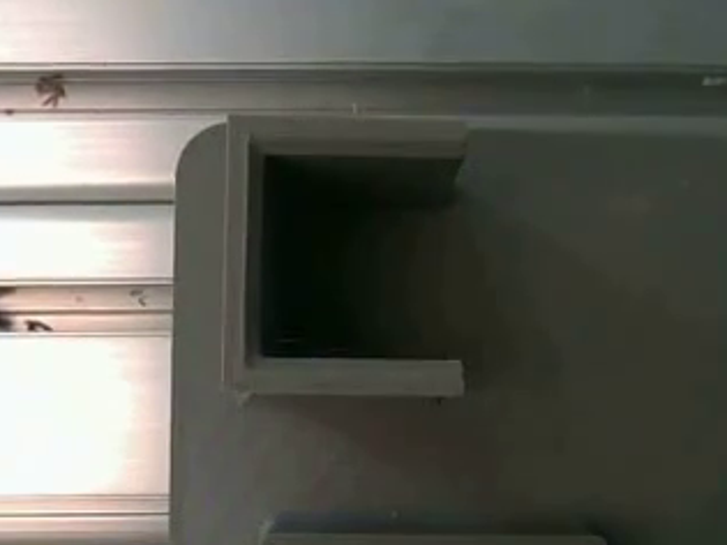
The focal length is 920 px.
1. Calculate the distance from the grey holder plate @ [709, 483] to the spot at [178, 506]. Use cm. Round it. Digits only.
9
2. What's the depth to the spot at [141, 529] in cm? Round it. Digits only.
17
3. Give the depth of the spot at [70, 70] relative to the camera. Use cm. Round it. Digits only.
17
4. Say the depth of the grey holder plate @ [709, 483]. Use cm. Round it. Digits only.
16
5. Report the depth value at the spot at [98, 479]. Use cm. Round it. Digits only.
17
6. Tell me the distance between the spot at [70, 70] and the spot at [141, 529]. Use cm. Round it. Digits only.
9
7. From the camera, how far is the spot at [428, 509] in cm? Round it. Digits only.
16
